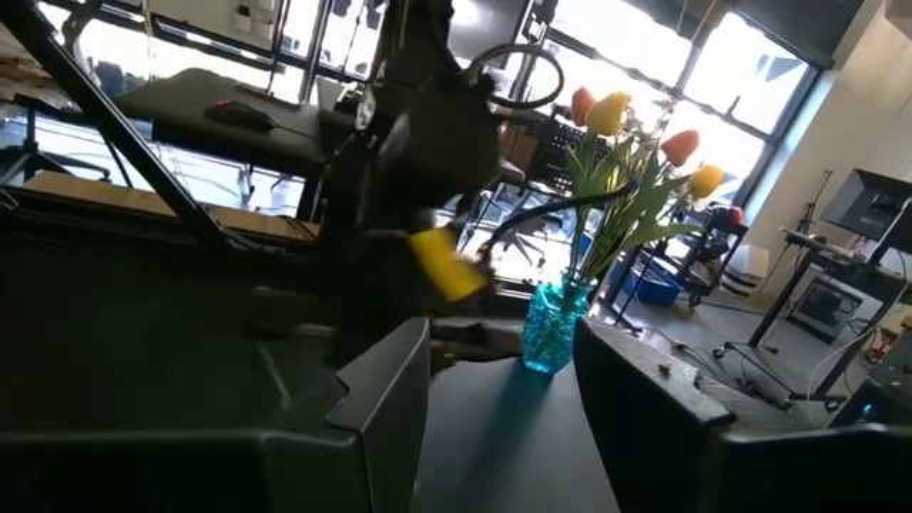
side-to-side offset of the yellow tulip near (606, 113) from fingertips

128 millimeters to the right.

Checking: how far is the yellow tulip near (606, 113) from my camera right now?

~453 millimeters.

